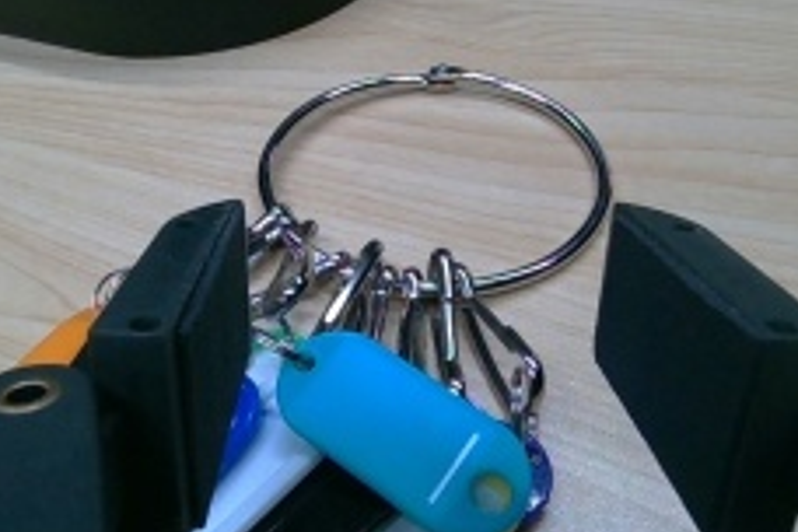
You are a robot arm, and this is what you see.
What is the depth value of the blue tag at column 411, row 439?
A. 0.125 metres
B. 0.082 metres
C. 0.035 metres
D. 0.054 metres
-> A
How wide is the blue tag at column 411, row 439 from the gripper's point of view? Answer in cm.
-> 2.0 centimetres
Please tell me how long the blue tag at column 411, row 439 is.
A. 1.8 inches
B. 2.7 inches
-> A
